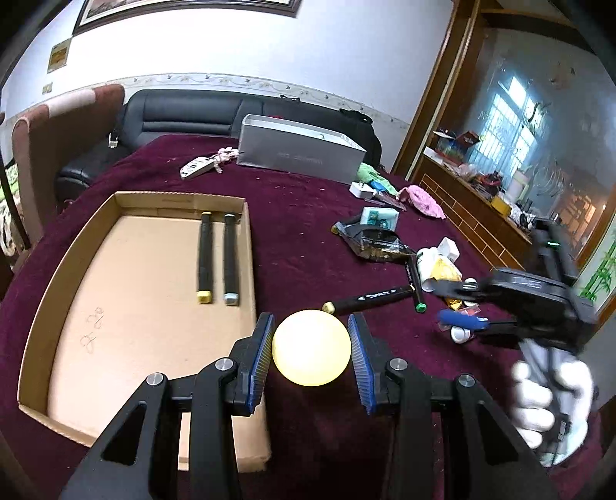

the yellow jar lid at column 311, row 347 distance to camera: 3.9 inches
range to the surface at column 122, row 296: 6.9 inches
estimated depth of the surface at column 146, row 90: 37.7 inches
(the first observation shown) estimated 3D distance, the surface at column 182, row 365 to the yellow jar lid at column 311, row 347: 4.9 inches
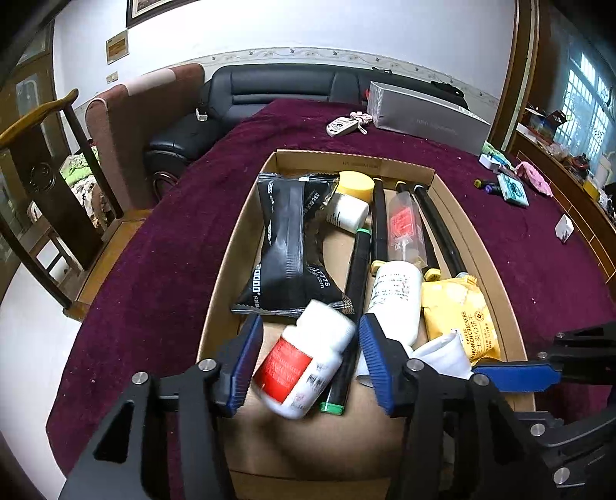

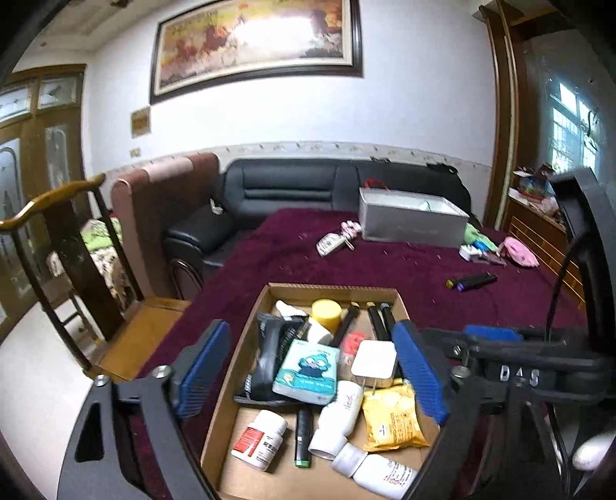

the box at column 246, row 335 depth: 10.1 inches
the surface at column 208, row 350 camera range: 3.4 inches
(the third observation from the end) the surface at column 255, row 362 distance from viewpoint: 3.1 inches
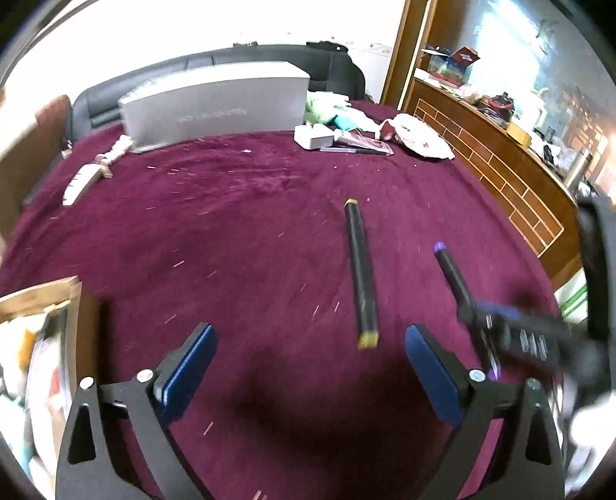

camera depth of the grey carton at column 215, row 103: 10.1 inches
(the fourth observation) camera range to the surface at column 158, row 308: 6.2 inches
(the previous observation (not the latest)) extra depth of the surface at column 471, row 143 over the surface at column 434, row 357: 51.0 inches
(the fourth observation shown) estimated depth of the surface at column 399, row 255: 8.6 inches
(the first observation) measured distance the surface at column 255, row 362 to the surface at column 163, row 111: 61.8 inches
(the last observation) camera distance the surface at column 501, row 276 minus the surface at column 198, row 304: 2.3 inches
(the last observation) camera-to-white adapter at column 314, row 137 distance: 11.6 inches
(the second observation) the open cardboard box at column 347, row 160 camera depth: 9.7 inches
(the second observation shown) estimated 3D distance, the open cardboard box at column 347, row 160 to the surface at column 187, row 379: 9.9 inches
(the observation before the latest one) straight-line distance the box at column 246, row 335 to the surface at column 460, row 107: 80.2 inches
